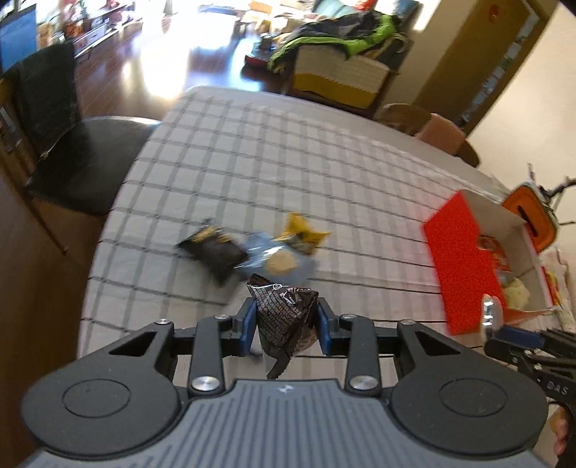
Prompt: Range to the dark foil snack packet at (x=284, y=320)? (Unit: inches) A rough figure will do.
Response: about 5 inches

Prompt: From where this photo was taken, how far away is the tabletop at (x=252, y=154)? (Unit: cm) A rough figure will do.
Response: about 41 centimetres

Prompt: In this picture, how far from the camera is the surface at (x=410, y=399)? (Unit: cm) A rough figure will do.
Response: about 5 centimetres

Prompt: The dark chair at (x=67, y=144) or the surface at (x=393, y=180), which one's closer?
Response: the surface at (x=393, y=180)

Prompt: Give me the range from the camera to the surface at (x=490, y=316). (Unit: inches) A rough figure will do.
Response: about 8 inches

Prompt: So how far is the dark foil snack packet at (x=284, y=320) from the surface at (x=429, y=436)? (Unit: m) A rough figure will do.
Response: about 0.10 metres

